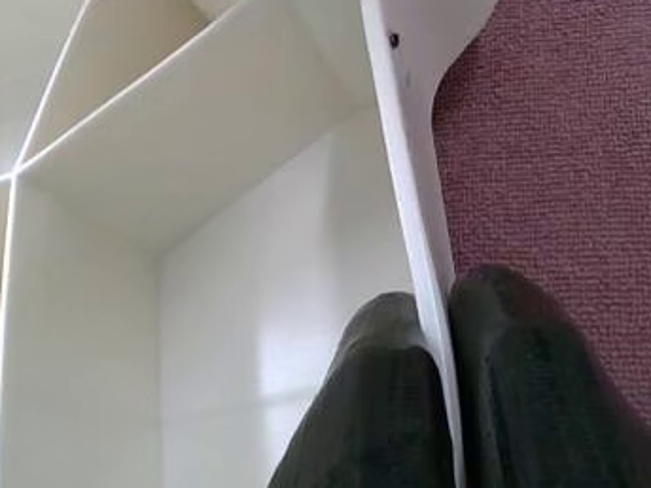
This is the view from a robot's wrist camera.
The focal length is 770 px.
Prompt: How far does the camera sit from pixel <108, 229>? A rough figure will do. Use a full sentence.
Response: Relative to the camera, pixel <108, 229> sits at a depth of 164 mm.

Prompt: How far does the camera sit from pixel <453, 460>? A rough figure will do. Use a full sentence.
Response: Relative to the camera, pixel <453, 460> sits at a depth of 65 mm.

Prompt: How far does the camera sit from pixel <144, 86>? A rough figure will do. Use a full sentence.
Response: Relative to the camera, pixel <144, 86> sits at a depth of 141 mm.

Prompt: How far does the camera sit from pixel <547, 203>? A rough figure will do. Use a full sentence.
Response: Relative to the camera, pixel <547, 203> sits at a depth of 137 mm.

